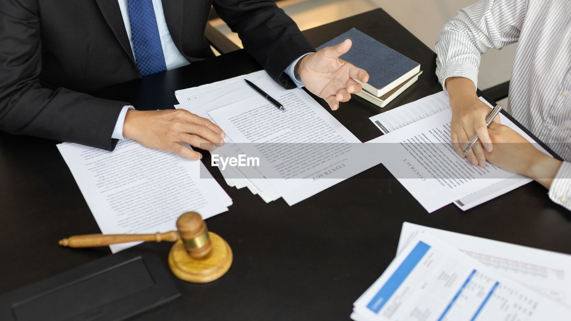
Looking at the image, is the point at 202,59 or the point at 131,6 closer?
the point at 131,6

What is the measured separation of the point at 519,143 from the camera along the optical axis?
107 cm

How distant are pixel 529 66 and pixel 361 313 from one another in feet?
3.56

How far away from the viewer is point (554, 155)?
1.08 m

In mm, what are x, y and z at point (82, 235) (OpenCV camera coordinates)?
(-417, 155, 860)

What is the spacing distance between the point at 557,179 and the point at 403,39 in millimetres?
751

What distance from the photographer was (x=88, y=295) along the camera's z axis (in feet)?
2.61

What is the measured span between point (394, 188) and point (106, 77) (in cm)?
107

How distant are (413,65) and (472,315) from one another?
81 cm

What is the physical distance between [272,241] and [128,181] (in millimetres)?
390

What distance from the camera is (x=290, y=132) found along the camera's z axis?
1153mm

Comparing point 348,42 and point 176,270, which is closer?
point 176,270

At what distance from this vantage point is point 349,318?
30.9 inches

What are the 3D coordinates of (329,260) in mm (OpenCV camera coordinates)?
(93, 210, 875)

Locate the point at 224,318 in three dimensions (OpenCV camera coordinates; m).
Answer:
(-0.12, 0.30, 0.79)

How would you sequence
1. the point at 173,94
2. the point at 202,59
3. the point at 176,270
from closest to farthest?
the point at 176,270 → the point at 173,94 → the point at 202,59

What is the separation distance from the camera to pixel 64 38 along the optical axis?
132 centimetres

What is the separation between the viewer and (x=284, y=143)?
112cm

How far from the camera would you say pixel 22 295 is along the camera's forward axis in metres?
0.80

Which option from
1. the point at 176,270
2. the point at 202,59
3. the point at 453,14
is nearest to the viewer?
the point at 176,270

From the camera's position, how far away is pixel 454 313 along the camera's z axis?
2.51 ft

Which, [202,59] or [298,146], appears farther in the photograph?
[202,59]

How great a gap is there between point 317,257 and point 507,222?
442mm
